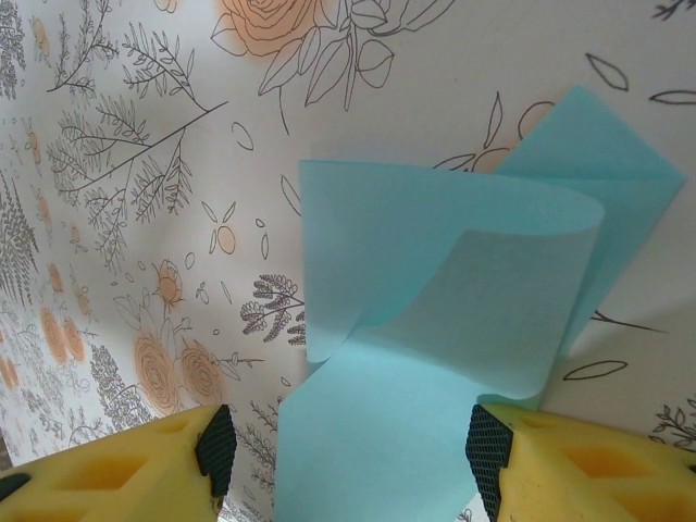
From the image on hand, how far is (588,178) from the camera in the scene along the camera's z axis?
69mm

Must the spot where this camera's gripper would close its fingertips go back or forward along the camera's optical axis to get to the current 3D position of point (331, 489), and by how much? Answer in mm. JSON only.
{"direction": "forward", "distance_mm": 35}

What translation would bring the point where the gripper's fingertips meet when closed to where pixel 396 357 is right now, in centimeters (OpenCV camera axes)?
(1.0, -1.3, 0.8)

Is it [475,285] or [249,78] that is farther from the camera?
[249,78]

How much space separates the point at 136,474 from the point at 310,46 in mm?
92

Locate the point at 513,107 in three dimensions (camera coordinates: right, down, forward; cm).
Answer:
(2.9, -2.7, 7.4)

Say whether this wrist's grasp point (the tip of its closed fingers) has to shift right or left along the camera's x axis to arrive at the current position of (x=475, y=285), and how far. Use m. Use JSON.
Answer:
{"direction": "right", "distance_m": 0.023}

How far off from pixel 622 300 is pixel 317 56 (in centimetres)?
8.1

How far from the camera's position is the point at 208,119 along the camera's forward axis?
12.8 cm

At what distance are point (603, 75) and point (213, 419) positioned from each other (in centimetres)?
9.0

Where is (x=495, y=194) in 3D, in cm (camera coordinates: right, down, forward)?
(2.7, -1.2, 7.8)

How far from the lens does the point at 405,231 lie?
0.09 meters

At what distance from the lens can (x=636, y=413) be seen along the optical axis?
0.239ft

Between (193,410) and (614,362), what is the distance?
80 millimetres

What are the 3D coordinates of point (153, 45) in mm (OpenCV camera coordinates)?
(-65, -71, 138)

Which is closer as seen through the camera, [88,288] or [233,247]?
[233,247]

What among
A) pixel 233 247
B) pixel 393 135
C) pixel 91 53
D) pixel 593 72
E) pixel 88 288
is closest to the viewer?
pixel 593 72

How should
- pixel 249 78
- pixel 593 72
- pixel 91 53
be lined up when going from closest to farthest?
1. pixel 593 72
2. pixel 249 78
3. pixel 91 53

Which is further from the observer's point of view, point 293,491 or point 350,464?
point 293,491

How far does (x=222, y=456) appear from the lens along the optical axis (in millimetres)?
87

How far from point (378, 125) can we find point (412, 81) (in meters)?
0.01

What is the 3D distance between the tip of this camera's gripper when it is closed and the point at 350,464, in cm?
3.5

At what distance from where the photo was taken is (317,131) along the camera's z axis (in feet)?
0.34

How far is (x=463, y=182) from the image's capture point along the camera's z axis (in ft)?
0.27

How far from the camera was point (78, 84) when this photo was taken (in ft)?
0.58

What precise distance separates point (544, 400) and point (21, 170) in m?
0.30

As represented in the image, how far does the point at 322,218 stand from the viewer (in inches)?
4.22
